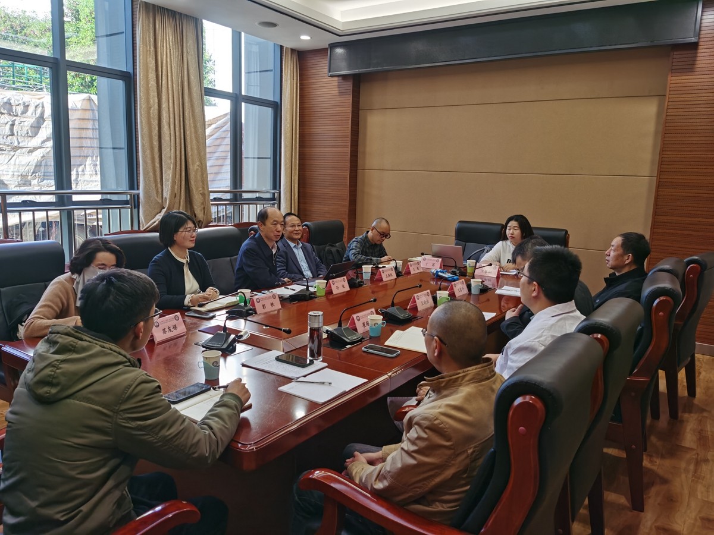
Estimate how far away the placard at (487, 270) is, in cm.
479.8
